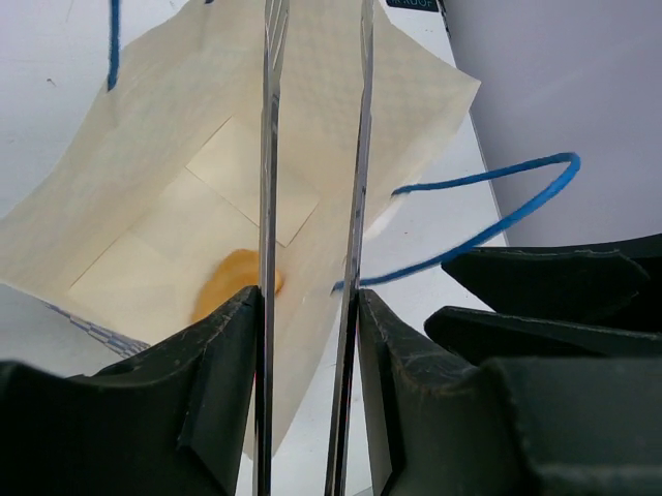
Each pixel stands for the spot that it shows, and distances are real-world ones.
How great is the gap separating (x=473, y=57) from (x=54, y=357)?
29.39 inches

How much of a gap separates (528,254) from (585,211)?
20.28 inches

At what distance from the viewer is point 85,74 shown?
0.43m

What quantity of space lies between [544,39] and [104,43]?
59.0 cm

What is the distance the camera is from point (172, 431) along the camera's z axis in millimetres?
71

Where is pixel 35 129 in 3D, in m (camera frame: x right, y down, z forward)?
(-0.291, -0.124, 0.407)

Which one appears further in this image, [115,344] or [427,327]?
[115,344]

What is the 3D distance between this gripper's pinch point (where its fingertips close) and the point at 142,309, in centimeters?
33.2

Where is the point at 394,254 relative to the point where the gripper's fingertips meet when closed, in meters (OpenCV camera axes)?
(0.105, -0.013, 0.417)

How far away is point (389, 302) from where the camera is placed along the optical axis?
1.807 feet

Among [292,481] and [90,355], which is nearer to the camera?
[90,355]

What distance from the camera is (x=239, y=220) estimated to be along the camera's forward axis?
1.577ft

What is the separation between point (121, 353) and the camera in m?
0.41

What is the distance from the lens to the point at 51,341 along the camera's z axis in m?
0.39

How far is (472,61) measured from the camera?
27.58 inches

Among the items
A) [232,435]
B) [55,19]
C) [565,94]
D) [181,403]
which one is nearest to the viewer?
[181,403]

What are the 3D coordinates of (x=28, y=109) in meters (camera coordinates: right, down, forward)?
(-0.299, -0.145, 0.407)

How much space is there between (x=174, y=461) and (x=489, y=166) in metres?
0.73

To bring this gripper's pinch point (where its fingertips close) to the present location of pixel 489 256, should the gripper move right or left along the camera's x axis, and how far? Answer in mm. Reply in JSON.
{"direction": "right", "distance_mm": 77}

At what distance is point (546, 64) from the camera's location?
59.3 centimetres

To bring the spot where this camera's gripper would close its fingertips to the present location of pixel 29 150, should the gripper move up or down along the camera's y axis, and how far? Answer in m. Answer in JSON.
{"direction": "up", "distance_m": 0.118}

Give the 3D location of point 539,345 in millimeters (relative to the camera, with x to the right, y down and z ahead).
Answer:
(70, 30, 130)

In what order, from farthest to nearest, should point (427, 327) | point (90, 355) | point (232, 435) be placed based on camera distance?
1. point (90, 355)
2. point (427, 327)
3. point (232, 435)

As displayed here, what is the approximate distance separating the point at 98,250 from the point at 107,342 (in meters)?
0.09

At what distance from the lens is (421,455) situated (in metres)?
0.06

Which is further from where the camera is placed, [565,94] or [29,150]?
[565,94]

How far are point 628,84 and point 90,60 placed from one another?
0.65 meters
